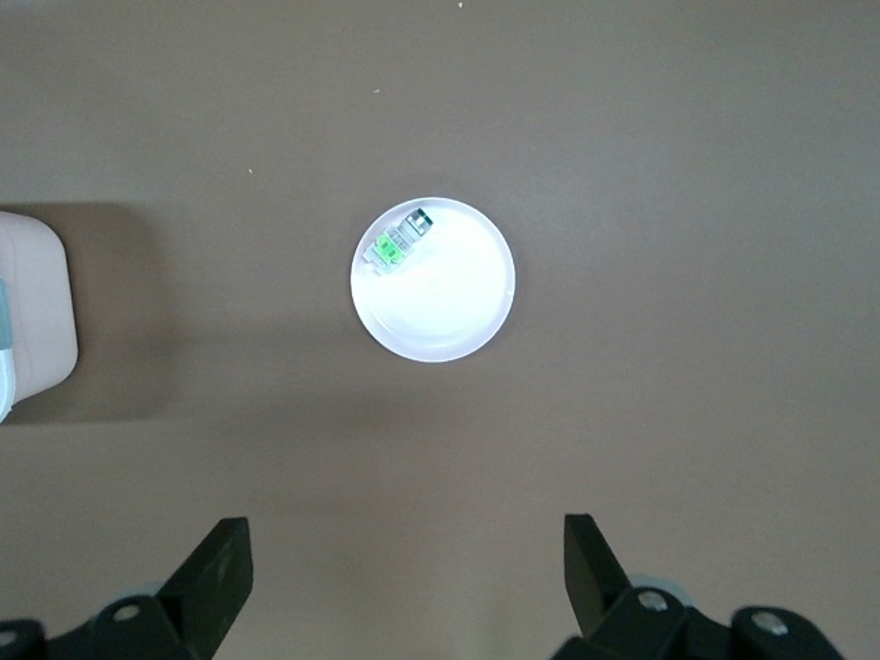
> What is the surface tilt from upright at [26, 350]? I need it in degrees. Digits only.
11
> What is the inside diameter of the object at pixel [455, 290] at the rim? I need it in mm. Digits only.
173
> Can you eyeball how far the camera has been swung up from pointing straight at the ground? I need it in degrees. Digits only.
8
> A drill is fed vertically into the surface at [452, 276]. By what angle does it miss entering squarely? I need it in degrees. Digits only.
1
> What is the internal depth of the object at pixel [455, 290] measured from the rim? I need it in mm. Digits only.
14
